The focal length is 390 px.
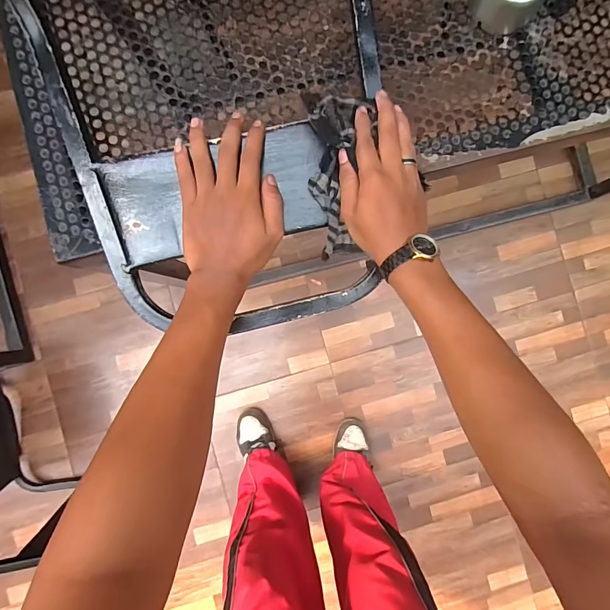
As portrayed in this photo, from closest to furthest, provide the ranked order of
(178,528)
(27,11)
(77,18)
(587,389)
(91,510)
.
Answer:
(91,510)
(178,528)
(27,11)
(77,18)
(587,389)

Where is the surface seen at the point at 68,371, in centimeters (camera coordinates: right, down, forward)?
(-67.6, 19.1, 120.1)

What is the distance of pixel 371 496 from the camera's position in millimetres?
1015

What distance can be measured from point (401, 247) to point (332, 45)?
0.27 metres

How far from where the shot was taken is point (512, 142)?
428mm

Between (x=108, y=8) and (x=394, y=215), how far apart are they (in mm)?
407

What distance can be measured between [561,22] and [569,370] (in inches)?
40.91

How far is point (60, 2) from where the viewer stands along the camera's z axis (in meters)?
0.46

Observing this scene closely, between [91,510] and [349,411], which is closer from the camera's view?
[91,510]

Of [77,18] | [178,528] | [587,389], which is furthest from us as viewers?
[587,389]

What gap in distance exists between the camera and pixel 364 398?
1.17 m

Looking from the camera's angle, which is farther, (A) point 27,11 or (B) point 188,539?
(B) point 188,539

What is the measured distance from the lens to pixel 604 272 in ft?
3.70

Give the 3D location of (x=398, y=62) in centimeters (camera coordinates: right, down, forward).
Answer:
(11.2, -28.5, 44.3)

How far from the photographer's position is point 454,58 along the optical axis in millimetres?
440

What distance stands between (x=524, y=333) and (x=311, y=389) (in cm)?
68.1

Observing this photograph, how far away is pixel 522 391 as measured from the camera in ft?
0.92

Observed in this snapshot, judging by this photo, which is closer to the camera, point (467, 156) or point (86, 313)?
point (467, 156)

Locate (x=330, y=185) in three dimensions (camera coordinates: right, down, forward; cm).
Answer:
(2.8, -12.3, 39.4)

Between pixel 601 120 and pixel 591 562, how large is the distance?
458mm

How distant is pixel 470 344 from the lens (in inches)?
12.14

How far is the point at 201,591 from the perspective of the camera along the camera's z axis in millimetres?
1165

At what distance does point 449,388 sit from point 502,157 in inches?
42.26
